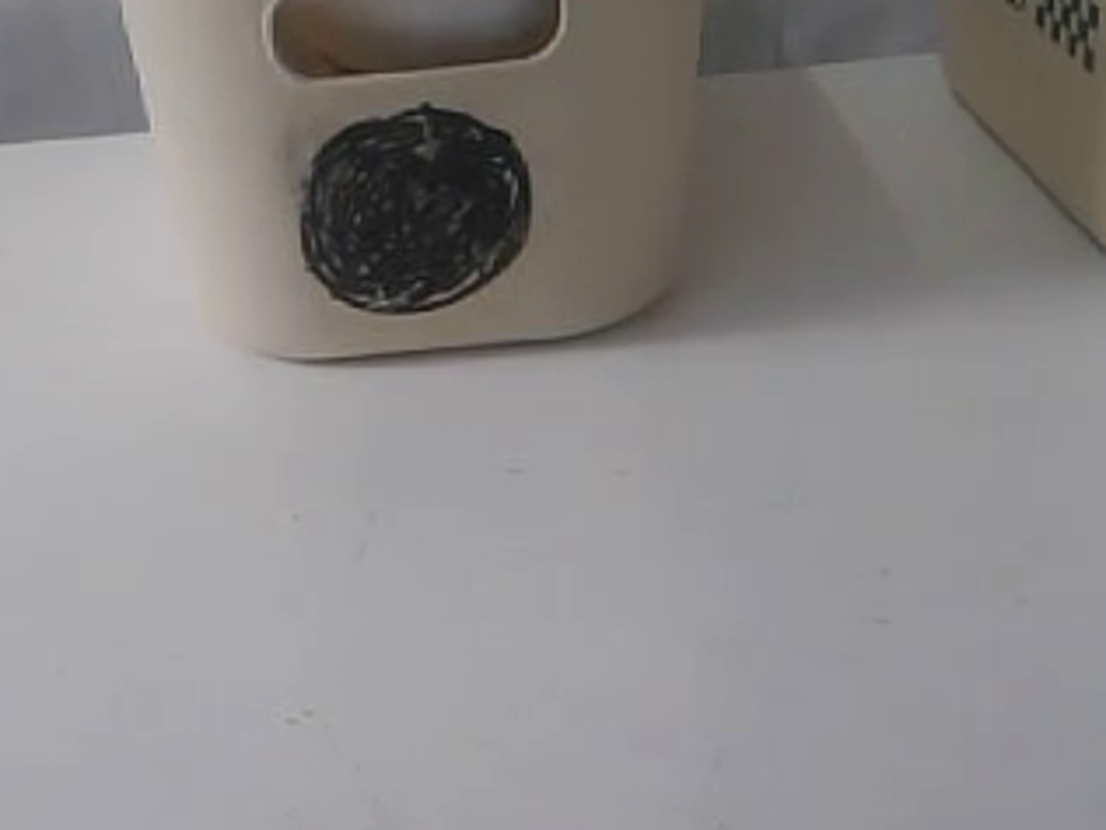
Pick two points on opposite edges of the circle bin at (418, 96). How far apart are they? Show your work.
Physical size ≈ 15.8 cm
Opposite edges: (134, 70), (698, 70)
Size in pixels = 698 - 134 = 564 px
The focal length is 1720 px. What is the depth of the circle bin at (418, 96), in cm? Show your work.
Distance = focal length · physical size / size in pixels = 1720 · 15.8 / 564 = 48.2 cm
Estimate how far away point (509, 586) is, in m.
0.428
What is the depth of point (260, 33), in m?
0.458
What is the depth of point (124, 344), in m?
0.558
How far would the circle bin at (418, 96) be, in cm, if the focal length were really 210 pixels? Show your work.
Distance = focal length · physical size / size in pixels = 210 · 15.8 / 564 = 5.9 cm
